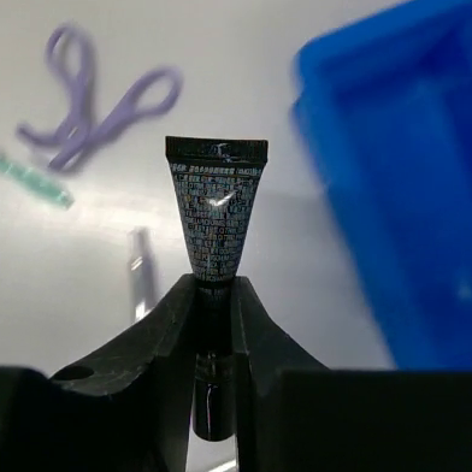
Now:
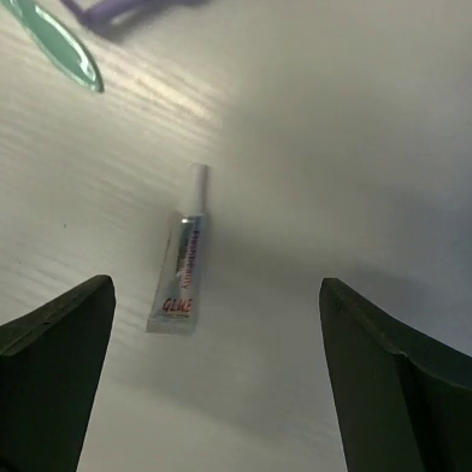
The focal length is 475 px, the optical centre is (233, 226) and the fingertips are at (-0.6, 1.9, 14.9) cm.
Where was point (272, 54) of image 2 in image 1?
[160, 155]
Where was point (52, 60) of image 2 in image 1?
[42, 197]
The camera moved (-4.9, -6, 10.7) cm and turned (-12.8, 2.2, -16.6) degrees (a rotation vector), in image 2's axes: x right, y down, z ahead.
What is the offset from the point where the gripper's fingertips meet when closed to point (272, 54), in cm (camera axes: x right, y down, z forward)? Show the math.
Match in image 1: (160, 155)
Lens distortion: small
Corrected for the turn = (160, 155) rotated by (12.8, -2.2, 16.6) degrees = (177, 19)
Parallax in x = 177 − 272 = -95 px
Pixels from centre = 177 − 233 = -56 px
Depth = (focal length × move right − pixels from centre × move ahead) / parallax = (475 × (-4.9) − (-56) × 10.7) / (-95) = (-2327.5 − (-599.2)) / (-95) = -1728.3 / (-95) = 18.2 cm
Right of the camera = (x − centre x) × depth / focal length = (272 − 233) × 18.2 / 475 = 1.5 cm
Down from the camera = (y − centre y) × depth / focal length = (54 − 226) × 18.2 / 475 = -6.6 cm
Offset = (right, down, depth) − fingertips = (1.5, -6.6, 18.2) − (-0.6, 1.9, 14.9) = (2.1, -8.5, 3.3) cm
Between the fingers? no
